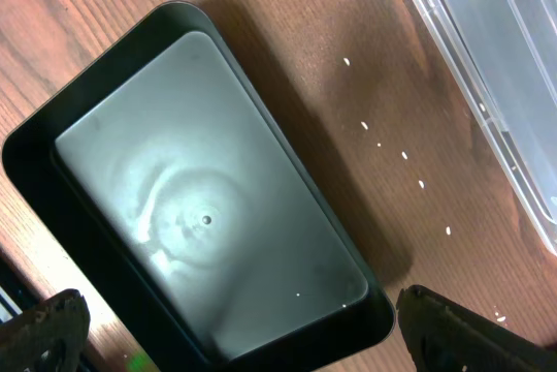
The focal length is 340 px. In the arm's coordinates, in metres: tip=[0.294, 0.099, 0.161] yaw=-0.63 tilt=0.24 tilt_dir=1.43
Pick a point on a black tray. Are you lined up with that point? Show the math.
Black tray: pixel (156, 171)
Where the gripper would land: (264, 178)
Error right in the picture ≈ -0.088 m
Error up in the picture ≈ 0.003 m
Picture right, in the arm's axes = (cos(yaw), sin(yaw)) = (cos(-0.63), sin(-0.63)) = (0.808, -0.589)
Picture up, in the arm's axes = (-sin(yaw), cos(yaw)) = (0.589, 0.808)
Move = error right · picture right + error up · picture up = -0.088 · (0.808, -0.589) + 0.003 · (0.589, 0.808) = (-0.069, 0.054) m
Goal = tip + move = (0.294, 0.099) + (-0.069, 0.054) = (0.225, 0.153) m
Length of the move = √((-0.069)² + 0.054²) = 0.088 m
Lined up (within 0.02 m)? 0.088 ≥ 0.02, so no
